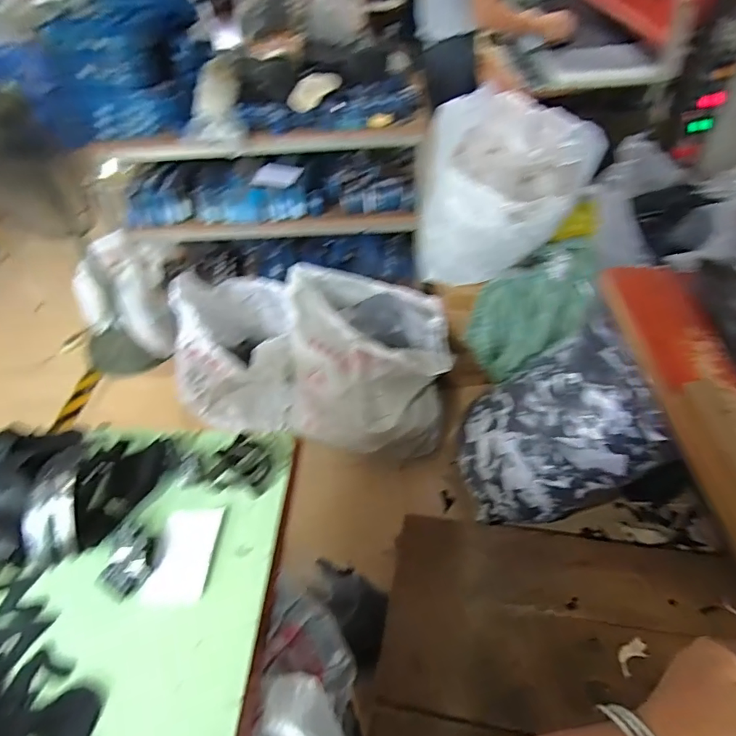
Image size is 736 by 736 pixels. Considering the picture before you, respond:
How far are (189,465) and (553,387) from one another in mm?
1001

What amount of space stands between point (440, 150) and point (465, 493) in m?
1.109

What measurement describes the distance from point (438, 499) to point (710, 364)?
3.675 feet

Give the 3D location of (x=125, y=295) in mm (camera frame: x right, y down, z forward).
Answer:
(-1058, -318, 2031)

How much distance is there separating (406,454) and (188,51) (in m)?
1.503

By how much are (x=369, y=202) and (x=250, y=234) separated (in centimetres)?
45.1

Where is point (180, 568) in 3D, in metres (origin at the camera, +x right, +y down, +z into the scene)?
(-0.320, 0.343, 0.796)

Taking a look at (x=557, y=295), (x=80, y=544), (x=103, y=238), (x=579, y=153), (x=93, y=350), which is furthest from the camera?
(x=93, y=350)

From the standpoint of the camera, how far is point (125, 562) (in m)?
0.793

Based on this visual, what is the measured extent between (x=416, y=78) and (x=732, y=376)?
140.6 cm

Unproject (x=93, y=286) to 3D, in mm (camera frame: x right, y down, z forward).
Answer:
(-1237, -369, 2106)

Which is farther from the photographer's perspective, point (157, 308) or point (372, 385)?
point (157, 308)

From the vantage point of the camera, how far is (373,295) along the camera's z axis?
1750mm

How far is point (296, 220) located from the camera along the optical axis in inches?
63.75

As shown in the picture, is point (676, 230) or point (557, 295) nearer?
point (676, 230)

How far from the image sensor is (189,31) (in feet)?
5.005

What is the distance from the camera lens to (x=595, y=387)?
1240 millimetres

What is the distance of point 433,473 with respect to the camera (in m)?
1.706

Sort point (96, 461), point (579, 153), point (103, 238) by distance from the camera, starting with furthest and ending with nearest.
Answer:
point (103, 238), point (579, 153), point (96, 461)

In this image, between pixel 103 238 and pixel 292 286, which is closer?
pixel 292 286

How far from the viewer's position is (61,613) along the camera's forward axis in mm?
753

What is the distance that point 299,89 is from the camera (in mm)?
1317

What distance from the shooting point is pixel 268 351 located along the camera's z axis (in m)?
1.699
